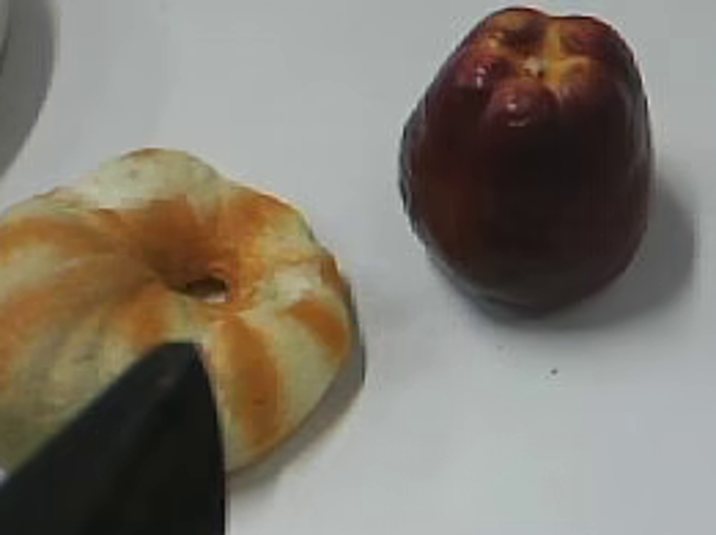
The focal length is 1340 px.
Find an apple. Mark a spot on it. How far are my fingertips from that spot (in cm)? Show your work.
Where the fingertips would meet: at (530, 446), depth: about 12.1 cm
Apple: at (528, 144), depth: about 33.2 cm
Ahead = object depth - fingertip depth = 33.2 - 12.1 = 21.1 cm
Right of the fingertips: about -0.3 cm
Down from the fingertips: about -3.0 cm
Distance = sqrt(ahead^2 + right^2 + down^2) = sqrt(21.1^2 + (-0.3)^2 + (-3.0)^2) = 21.3 cm
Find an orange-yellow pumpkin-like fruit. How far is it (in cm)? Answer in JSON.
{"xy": [138, 256], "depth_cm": 37.2}
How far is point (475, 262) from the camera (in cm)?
35.4
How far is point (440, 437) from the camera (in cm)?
36.2
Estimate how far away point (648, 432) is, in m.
0.359
